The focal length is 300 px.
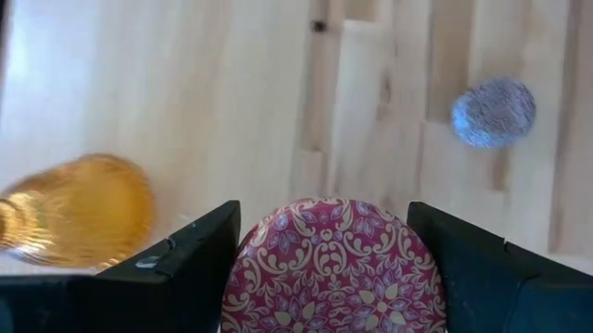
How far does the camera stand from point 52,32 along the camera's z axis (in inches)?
14.19

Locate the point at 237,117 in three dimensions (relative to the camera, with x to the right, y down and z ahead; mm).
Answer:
(-67, -57, 329)

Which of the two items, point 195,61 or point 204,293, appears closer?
point 204,293

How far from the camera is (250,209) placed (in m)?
0.32

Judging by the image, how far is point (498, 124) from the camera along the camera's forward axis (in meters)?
0.26

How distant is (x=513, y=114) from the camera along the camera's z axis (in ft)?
0.85

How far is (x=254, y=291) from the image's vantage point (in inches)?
2.85

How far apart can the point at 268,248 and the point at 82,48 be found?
1.345 feet

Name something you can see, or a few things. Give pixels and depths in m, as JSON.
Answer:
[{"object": "pink patterned candle stick holder", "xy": [331, 264], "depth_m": 0.074}]

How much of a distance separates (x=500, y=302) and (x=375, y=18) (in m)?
0.32

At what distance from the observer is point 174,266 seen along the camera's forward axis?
0.209 ft

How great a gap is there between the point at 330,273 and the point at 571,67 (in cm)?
36.5

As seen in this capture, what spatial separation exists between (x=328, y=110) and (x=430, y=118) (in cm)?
10.5

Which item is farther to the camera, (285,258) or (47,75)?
(47,75)

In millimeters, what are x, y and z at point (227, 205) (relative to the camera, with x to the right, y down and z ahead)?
(-25, 13, 103)

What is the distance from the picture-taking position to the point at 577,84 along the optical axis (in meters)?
0.29

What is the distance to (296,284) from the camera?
0.07m

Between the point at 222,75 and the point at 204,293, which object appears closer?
the point at 204,293
